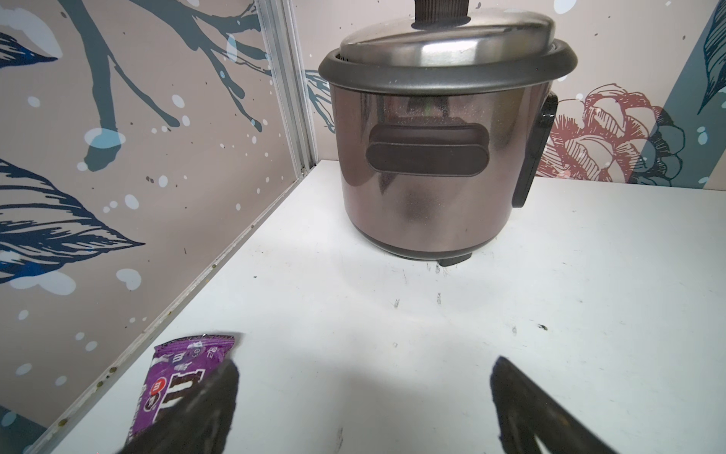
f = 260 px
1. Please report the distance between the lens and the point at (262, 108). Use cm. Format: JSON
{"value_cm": 42.4}
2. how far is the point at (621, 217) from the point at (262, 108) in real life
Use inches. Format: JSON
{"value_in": 20.5}
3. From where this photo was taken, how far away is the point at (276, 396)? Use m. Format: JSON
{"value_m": 0.191}
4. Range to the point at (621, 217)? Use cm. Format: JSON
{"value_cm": 31.3}
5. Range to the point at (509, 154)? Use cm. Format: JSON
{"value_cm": 19.9}
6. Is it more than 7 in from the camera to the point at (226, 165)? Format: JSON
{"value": true}
